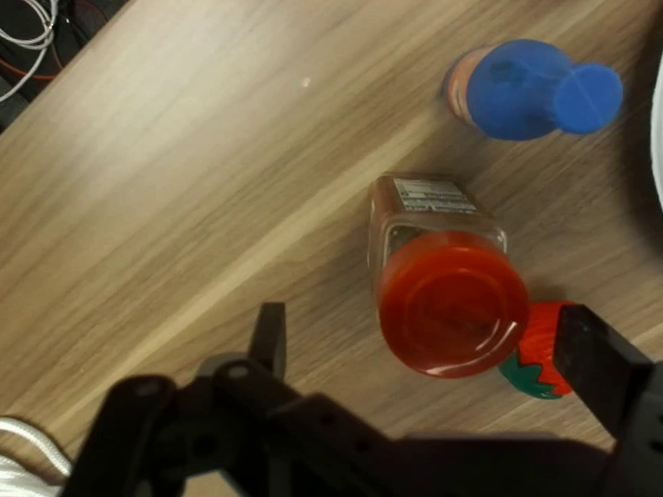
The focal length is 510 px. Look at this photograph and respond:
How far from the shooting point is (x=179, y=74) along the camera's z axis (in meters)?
0.230

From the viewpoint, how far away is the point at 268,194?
9.75 inches

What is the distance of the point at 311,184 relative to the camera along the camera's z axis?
245 mm

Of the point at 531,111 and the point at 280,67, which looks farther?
the point at 280,67

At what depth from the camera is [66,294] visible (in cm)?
27.1

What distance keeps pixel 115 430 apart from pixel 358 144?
0.571 ft

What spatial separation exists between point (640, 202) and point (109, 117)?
255 millimetres

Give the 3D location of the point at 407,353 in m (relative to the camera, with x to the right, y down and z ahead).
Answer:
(0.023, 0.032, 0.152)

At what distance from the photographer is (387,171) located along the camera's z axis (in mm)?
242

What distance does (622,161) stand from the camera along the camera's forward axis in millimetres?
236

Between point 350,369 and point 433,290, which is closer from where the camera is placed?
point 433,290

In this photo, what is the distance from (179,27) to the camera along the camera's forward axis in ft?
0.732

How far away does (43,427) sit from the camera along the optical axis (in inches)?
11.94

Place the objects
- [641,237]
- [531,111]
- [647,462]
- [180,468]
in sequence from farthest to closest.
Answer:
[641,237] > [531,111] > [180,468] > [647,462]

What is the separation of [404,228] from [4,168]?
20.5cm

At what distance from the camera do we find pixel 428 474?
0.253 ft

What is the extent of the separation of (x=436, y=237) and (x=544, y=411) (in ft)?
0.609

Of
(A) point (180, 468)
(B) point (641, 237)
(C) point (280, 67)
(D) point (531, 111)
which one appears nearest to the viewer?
(A) point (180, 468)

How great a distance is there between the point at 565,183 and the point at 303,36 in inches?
5.47

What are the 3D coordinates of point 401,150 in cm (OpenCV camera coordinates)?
(3.3, -4.6, 23.8)

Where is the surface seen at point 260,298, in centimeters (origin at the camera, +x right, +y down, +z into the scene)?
(-3.8, 2.7, 26.7)

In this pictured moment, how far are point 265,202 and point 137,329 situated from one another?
0.104 meters

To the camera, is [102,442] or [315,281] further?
[315,281]
